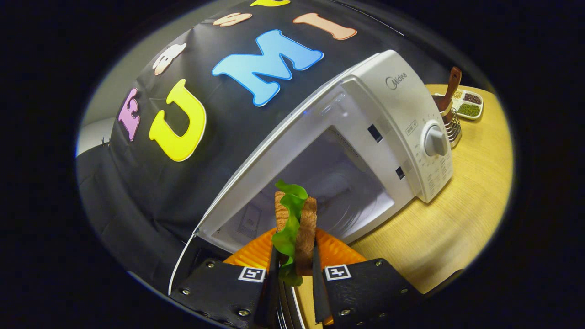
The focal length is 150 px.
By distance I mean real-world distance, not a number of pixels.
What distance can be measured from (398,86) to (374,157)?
9.5 centimetres

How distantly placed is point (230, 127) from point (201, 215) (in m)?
0.46

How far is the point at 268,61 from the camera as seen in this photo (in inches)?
14.96

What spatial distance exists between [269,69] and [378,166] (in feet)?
1.58

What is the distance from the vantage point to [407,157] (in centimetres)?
12.9

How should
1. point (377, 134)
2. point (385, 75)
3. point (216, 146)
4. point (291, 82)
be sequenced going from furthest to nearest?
point (216, 146), point (291, 82), point (377, 134), point (385, 75)

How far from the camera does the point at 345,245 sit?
95 millimetres

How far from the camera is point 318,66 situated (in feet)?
1.29

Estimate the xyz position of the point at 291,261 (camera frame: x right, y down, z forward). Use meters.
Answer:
(-0.002, 0.079, 0.088)

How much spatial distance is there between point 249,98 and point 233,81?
0.353 feet

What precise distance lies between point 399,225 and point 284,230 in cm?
20.9

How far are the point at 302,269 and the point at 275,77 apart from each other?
0.54 metres

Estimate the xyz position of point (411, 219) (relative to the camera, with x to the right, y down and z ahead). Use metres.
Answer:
(0.195, 0.096, 0.169)

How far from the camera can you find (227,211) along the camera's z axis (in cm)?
17.0

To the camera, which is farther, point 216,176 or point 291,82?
point 216,176

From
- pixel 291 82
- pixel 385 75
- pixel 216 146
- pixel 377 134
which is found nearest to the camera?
pixel 385 75

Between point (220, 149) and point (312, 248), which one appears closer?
point (312, 248)

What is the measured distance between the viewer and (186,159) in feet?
1.53

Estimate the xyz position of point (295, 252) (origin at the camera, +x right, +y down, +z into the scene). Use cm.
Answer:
(0.2, 7.3, 9.4)

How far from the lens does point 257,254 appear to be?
85mm

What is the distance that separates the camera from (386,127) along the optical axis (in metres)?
0.12

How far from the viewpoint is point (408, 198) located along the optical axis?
0.18 meters
